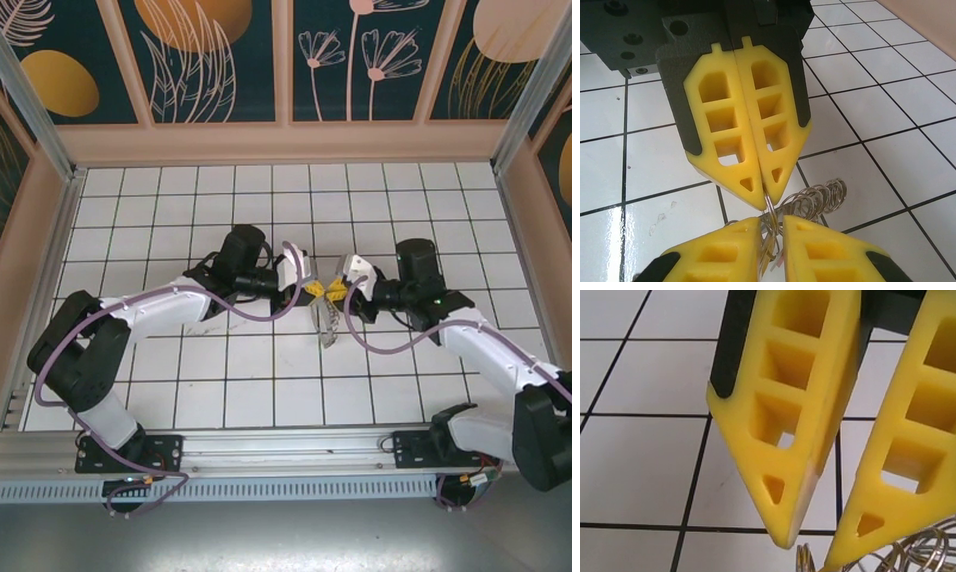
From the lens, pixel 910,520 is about 8.5 cm away.
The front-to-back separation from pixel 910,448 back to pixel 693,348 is 32.1 cm.
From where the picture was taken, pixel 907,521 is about 8.5 cm away.
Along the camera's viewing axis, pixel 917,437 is 8.4 cm out.
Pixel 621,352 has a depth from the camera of 41.1 cm.
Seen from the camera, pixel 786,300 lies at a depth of 9.1 cm.
